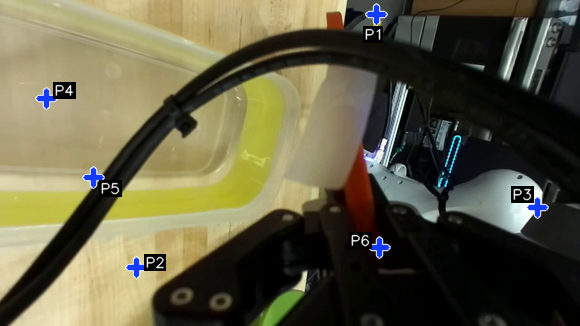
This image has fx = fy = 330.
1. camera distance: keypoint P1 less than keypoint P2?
no
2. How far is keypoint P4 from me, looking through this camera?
20.2 cm
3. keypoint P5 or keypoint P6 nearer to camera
keypoint P6
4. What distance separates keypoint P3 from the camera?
59.3 cm
